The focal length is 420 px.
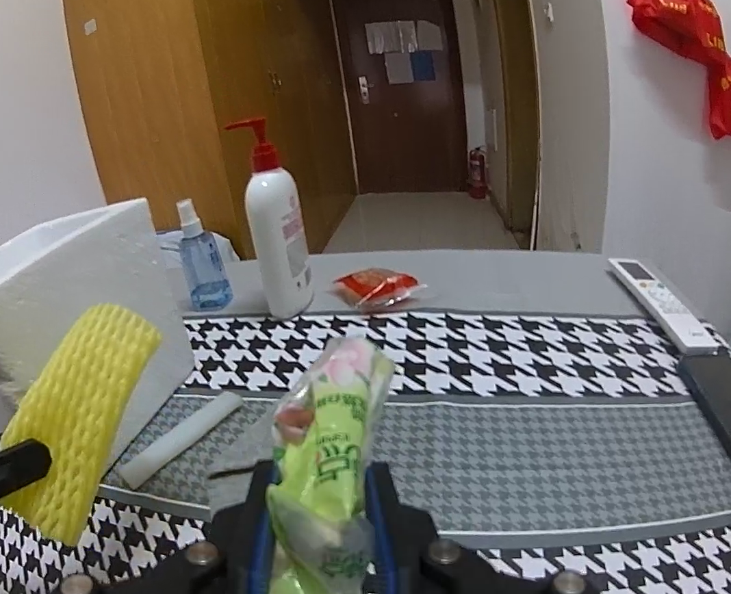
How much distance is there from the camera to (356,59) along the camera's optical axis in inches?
131.03

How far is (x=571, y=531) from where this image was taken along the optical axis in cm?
18.4

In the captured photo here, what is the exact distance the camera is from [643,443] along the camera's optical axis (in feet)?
0.76

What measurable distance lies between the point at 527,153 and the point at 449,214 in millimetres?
862

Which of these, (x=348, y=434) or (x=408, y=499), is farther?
(x=408, y=499)

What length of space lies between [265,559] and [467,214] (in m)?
3.27

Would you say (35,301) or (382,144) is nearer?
(35,301)

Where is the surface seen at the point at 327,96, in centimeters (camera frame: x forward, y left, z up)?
(293.7, 24.9, 153.9)

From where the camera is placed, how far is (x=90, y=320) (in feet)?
0.54

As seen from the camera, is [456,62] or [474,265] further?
[456,62]

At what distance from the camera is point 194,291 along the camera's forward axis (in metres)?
0.45

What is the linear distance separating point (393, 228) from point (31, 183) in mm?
2316

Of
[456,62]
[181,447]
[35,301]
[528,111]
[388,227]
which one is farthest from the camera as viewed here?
[456,62]

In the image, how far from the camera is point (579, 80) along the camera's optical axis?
1203mm

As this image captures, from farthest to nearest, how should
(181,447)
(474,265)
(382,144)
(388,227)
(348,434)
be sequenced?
(382,144)
(388,227)
(474,265)
(181,447)
(348,434)

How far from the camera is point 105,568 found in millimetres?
172

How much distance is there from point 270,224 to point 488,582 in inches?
13.67

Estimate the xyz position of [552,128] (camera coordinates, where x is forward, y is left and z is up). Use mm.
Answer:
(1616, -827, 762)

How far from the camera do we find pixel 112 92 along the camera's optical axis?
1.26m

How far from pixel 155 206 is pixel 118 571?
1564 mm

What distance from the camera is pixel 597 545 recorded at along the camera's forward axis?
172 mm

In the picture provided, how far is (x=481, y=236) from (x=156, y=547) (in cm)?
273.7

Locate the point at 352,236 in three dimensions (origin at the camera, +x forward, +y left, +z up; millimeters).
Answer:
(2883, 83, 419)
